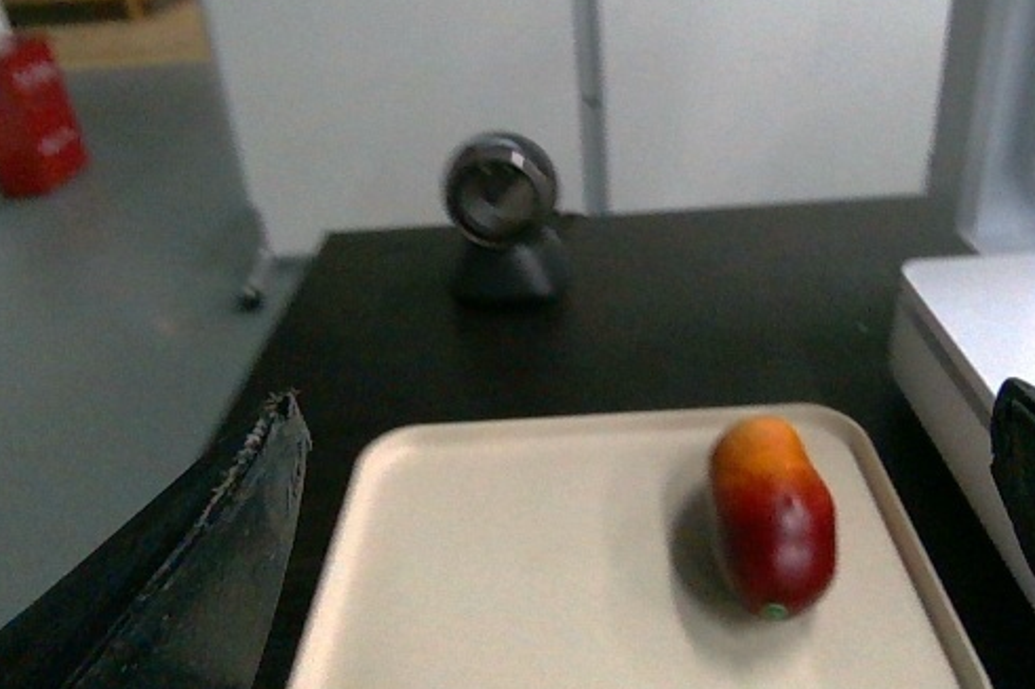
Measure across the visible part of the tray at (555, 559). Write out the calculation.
Physical size ≈ 30.5 cm
Opposite edges: (327, 559), (926, 559)
Apparent size = 926 - 327 = 599 px
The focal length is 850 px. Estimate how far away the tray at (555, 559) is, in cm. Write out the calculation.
Depth = focal length * physical size / apparent size = 850 * 30.5 / 599 = 43.3 cm
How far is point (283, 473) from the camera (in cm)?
9.4
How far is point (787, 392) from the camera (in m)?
0.56
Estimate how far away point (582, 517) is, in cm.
47.6
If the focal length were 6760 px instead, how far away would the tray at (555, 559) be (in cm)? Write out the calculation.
Depth = focal length * physical size / apparent size = 6760 * 30.5 / 599 = 344.2 cm
